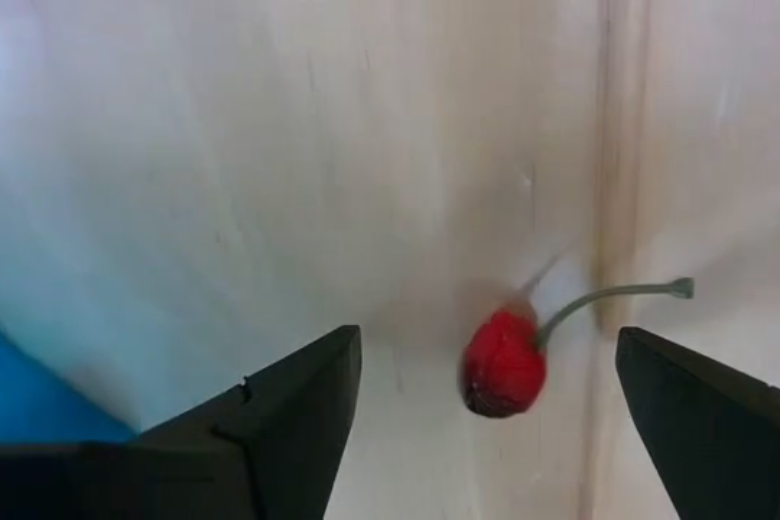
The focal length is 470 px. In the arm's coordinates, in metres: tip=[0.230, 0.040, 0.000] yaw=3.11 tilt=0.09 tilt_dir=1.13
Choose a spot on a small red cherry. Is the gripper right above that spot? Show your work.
Small red cherry: pixel (504, 360)
Spot straight below the gripper: (492, 346)
Offset right in the picture ≈ 0.003 m
Offset up in the picture ≈ 0.001 m
Picture right, in the arm's axes = (cos(yaw), sin(yaw)) = (cos(3.11), sin(3.11)) = (-1.000, 0.032)
Picture up, in the arm's axes = (-sin(yaw), cos(yaw)) = (-0.032, -1.000)
Move = offset right × picture right + offset up × picture up = 0.003 × (-1.000, 0.032) + 0.001 × (-0.032, -1.000) = (-0.003, -0.001) m
Target = tip + move = (0.230, 0.040) + (-0.003, -0.001) = (0.227, 0.039) m
Length of the move = √((-0.003)² + (-0.001)²) = 0.003 m
Lined up (within 0.02 m)? 0.003 < 0.02, so yes
